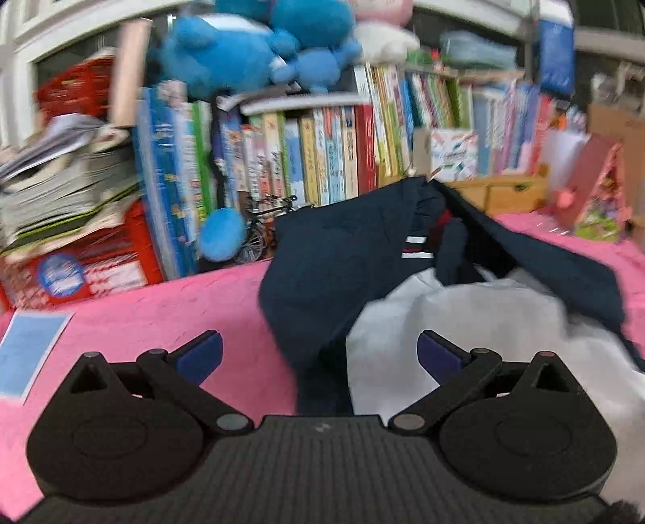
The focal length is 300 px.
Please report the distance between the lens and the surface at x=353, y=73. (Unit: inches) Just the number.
17.3
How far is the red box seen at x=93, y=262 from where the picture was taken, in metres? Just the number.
0.354
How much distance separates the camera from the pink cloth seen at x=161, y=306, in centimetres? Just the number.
35.5
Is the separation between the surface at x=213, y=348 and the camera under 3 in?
no
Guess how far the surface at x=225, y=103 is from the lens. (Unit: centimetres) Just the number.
35.3
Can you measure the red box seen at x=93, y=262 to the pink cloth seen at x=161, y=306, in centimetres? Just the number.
14.0
